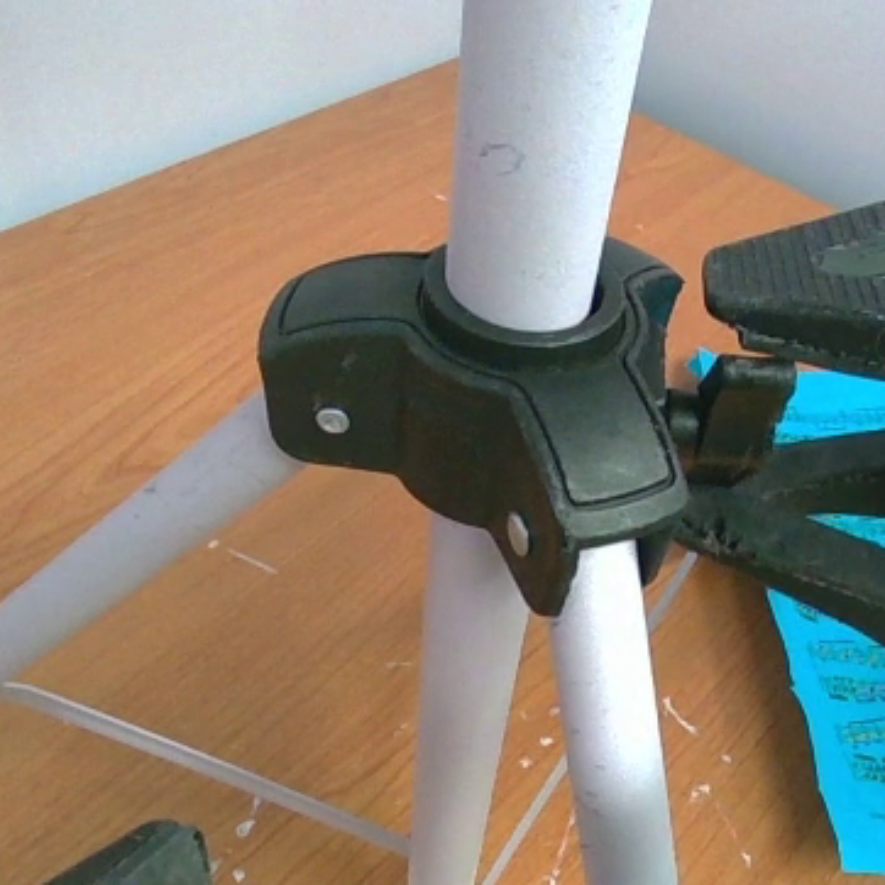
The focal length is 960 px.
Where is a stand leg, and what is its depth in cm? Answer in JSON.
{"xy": [235, 465], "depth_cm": 13.3}
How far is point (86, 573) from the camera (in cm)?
15.2
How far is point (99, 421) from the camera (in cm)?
44.3
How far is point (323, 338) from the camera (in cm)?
11.3
